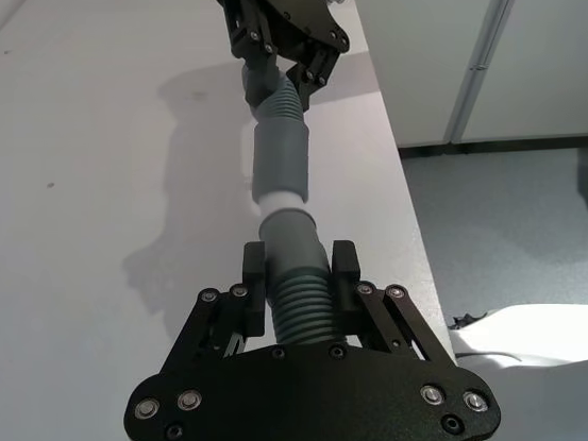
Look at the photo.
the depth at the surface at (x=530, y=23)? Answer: Around 924 mm.
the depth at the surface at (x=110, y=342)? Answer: Around 258 mm.
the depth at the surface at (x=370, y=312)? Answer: Around 149 mm.
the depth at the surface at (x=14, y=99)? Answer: Around 412 mm.
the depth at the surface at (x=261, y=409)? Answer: Around 107 mm.
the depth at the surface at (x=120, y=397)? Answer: Around 237 mm.
